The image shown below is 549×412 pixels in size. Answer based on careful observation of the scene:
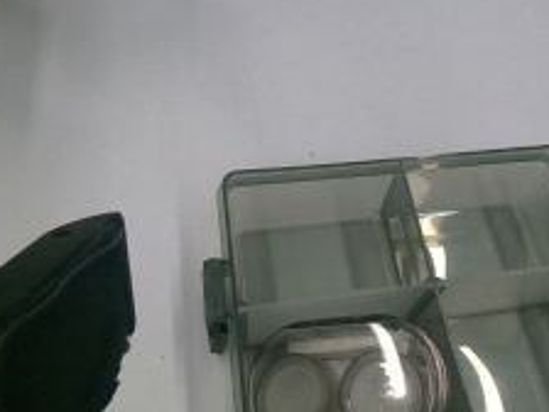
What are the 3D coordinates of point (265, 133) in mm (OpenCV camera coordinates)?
(-3, -33, 245)

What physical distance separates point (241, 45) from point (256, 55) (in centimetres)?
1.0

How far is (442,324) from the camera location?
160 mm

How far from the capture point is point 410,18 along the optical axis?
286 mm

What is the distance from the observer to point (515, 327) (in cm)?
20.1

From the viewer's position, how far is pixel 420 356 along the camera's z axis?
0.512 ft

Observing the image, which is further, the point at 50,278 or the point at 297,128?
the point at 297,128

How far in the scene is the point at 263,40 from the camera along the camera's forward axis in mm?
274

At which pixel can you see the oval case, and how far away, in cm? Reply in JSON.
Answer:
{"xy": [351, 386], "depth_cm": 15.9}

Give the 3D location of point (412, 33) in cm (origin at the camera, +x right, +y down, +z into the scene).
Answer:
(7.5, -9.4, 28.1)

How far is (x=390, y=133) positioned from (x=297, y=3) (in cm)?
9.6

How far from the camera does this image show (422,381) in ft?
0.501

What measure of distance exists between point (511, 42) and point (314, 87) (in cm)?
11.6

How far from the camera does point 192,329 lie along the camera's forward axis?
0.659ft

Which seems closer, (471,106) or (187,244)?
(187,244)

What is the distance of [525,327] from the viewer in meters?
0.201

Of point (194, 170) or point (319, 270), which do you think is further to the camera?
point (194, 170)

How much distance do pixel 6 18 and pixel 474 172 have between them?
9.31 inches
